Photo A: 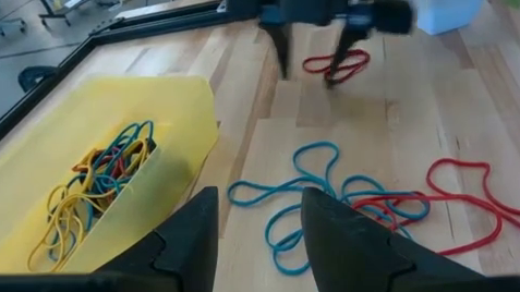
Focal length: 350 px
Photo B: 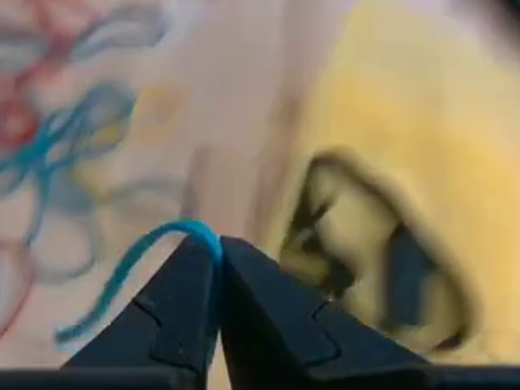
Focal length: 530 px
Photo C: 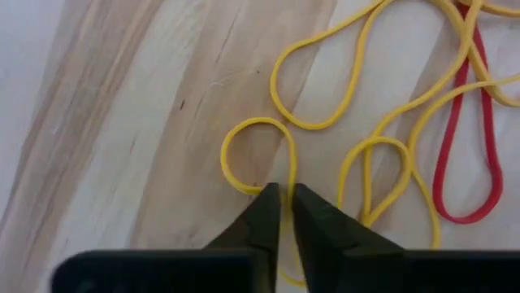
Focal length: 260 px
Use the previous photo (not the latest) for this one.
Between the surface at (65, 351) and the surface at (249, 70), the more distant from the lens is the surface at (249, 70).
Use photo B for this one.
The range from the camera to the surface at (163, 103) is 33.9 centimetres.
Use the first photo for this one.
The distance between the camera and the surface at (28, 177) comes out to 36.4 centimetres.
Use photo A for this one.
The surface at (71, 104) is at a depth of 40.2 centimetres.
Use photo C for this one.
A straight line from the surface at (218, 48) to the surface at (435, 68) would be 8.7 centimetres long.
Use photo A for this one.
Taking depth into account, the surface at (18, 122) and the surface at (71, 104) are 20.6 centimetres apart.
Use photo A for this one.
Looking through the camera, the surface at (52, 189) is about 38.5 centimetres away.
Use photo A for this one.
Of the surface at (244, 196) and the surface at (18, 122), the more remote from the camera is the surface at (18, 122).
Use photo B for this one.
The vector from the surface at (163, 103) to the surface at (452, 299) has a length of 21.8 centimetres.
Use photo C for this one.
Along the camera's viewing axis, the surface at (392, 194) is 10.9 centimetres out.
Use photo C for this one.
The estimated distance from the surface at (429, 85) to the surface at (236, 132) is 8.0 centimetres.
